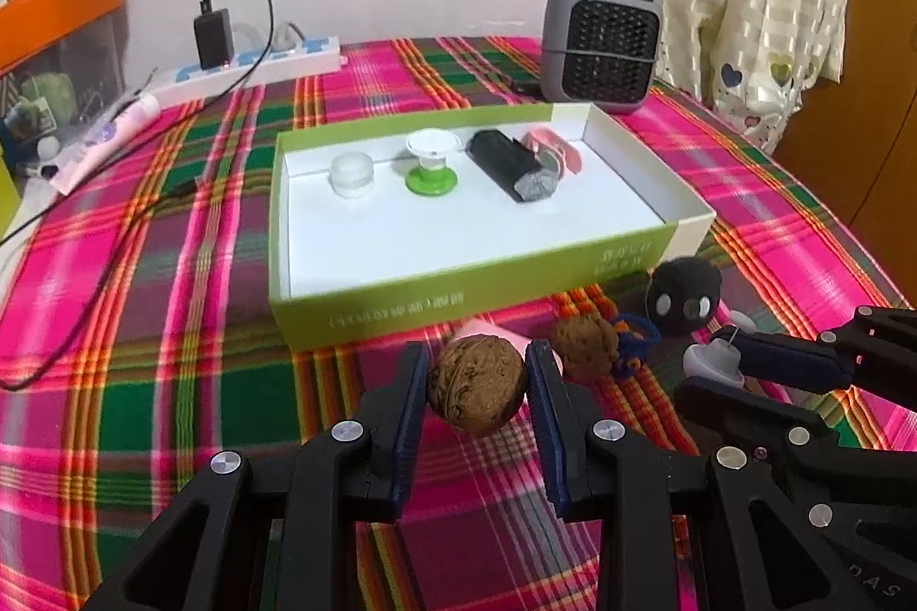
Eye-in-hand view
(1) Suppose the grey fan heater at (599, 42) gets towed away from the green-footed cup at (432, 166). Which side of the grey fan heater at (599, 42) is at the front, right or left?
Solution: right
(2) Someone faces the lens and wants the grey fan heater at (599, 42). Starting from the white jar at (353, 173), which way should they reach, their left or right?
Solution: left
